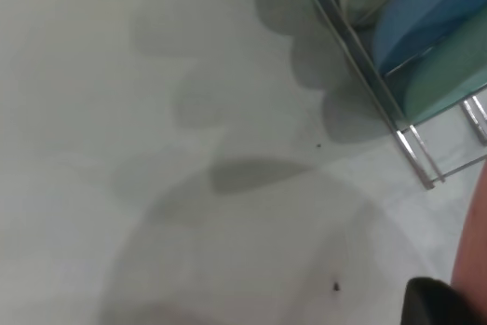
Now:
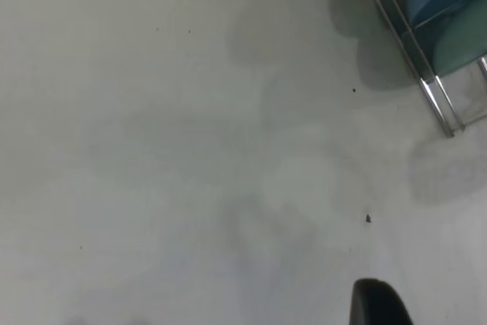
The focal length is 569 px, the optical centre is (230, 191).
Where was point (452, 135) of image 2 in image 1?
[431, 186]
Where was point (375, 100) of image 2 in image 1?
[344, 154]
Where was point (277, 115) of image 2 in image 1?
[231, 178]
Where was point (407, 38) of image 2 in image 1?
[377, 87]
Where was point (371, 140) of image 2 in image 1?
[339, 198]
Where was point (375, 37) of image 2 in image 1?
[343, 88]
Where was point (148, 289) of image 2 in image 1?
out of view
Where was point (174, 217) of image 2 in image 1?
[108, 303]
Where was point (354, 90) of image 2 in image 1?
[319, 146]
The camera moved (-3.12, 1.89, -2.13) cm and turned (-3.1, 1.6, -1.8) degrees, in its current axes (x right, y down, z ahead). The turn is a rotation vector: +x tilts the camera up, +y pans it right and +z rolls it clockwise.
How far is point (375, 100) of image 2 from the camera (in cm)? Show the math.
Match in image 1: (344, 154)
Lens distortion: small
Without the rotation = (344, 154) rotated by (3.1, -1.6, 1.8) degrees = (330, 127)
Parallax in x = 330 − 375 = -45 px
Pixels from centre = 330 − 230 = 100 px
Depth = (focal length × move right − pixels from centre × move ahead) / parallax = (569 × (-3.12) − 100 × (-2.13)) / (-45) = (-1775.28 − (-213)) / (-45) = -1562.28 / (-45) = 34.7 cm
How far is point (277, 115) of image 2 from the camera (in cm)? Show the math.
Match in image 1: (231, 178)
Lens distortion: small
Without the rotation = (231, 178) rotated by (3.1, -1.6, 1.8) degrees = (216, 147)
Parallax in x = 216 − 277 = -61 px
Pixels from centre = 216 − 230 = -14 px
Depth = (focal length × move right − pixels from centre × move ahead) / parallax = (569 × (-3.12) − (-14) × (-2.13)) / (-61) = (-1775.28 − 29.82) / (-61) = -1805.1 / (-61) = 29.6 cm
